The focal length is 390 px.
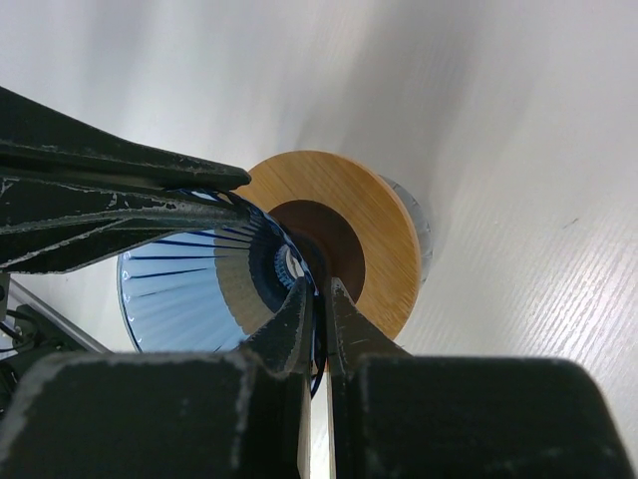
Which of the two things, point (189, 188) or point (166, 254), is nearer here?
point (189, 188)

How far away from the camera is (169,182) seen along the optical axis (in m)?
0.121

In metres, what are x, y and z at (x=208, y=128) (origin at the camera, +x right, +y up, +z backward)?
(-0.102, 0.101, -0.344)

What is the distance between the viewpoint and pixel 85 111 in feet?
1.349

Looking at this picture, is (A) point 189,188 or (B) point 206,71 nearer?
(A) point 189,188

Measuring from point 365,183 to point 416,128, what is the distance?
0.347 feet

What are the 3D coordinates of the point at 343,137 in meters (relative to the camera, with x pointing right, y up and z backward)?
(0.015, 0.079, -0.293)

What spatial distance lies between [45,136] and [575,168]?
0.859 ft

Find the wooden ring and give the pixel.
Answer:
[374, 215]

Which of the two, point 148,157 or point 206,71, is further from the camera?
point 206,71

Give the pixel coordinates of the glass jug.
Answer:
(421, 228)

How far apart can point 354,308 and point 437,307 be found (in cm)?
19.1

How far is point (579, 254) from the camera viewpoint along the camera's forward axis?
23.9cm

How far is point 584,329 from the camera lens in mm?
244

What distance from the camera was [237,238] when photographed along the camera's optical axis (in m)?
0.201

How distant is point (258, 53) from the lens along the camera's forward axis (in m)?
0.312

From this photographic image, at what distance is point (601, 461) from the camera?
0.091 ft

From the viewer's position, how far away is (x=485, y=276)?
10.41 inches

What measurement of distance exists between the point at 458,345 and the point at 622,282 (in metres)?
0.108
